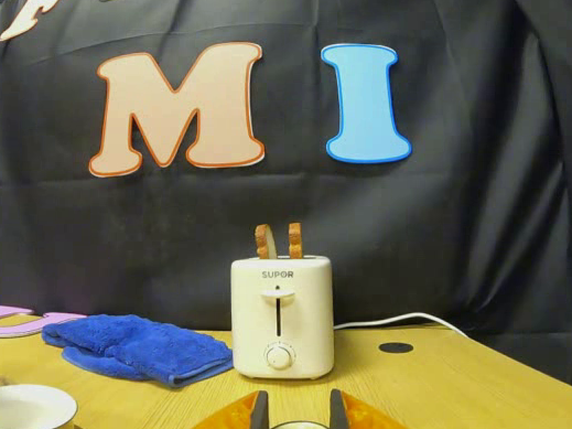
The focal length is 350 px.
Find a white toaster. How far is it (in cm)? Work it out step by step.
Position in the image: (280, 286)
Endpoints: (231, 319), (332, 316)
Size in pixels = sqrt((332 - 231)^2 + (319 - 316)^2) = 101 px
Physical size: about 13.2 cm
Distance = focal length * physical size / size in pixels = 350 * 13.2 / 101 = 45.7 cm
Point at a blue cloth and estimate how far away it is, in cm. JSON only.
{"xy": [122, 346], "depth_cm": 47.1}
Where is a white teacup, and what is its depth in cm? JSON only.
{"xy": [24, 413], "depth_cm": 18.1}
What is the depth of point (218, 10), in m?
0.67
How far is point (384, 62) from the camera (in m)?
0.66
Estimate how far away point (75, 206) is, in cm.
70.8
